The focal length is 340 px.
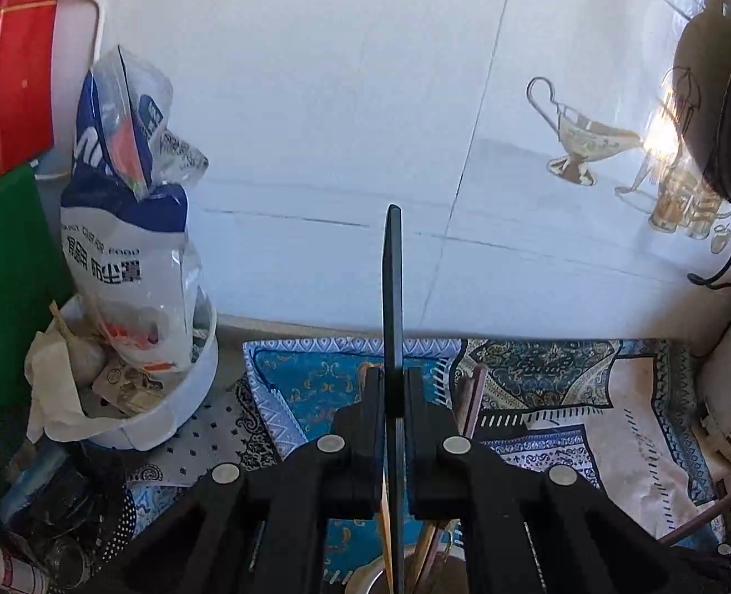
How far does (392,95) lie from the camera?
8.62 inches

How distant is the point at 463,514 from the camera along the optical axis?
0.06 metres

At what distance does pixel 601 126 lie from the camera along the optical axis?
0.694 ft

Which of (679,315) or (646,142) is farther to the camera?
(679,315)

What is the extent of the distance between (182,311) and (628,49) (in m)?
0.41

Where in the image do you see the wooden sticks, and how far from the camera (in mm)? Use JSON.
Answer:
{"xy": [429, 545], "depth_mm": 156}

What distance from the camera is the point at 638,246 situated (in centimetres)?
28.1

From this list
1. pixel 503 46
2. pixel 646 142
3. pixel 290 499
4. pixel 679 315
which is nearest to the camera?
pixel 290 499

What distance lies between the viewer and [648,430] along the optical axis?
0.33 metres

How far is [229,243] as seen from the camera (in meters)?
0.30

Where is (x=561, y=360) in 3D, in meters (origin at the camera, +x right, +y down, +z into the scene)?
(0.241, 0.080, 0.368)

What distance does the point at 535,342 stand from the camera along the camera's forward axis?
0.36 m

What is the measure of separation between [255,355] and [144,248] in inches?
7.57

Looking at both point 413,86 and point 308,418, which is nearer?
point 413,86

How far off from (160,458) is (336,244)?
0.25 metres

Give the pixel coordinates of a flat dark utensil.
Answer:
(394, 288)

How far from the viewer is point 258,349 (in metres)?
0.35

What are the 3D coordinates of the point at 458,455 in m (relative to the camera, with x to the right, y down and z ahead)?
(0.022, 0.038, 0.073)

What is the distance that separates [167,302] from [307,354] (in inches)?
7.21
